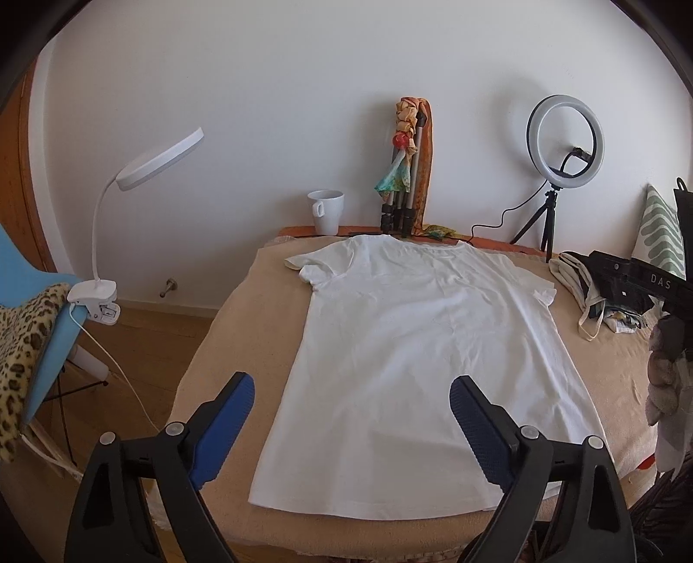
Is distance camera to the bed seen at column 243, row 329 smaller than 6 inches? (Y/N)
N.

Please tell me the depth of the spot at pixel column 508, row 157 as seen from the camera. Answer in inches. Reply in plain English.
20.2 inches or so.

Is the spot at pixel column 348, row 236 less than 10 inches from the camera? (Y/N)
N.

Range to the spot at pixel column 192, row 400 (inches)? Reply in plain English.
Its depth is about 9.8 inches.

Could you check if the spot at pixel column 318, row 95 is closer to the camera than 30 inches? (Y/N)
Y.

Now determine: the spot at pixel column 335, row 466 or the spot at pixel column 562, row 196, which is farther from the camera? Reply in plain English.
I think the spot at pixel column 562, row 196.

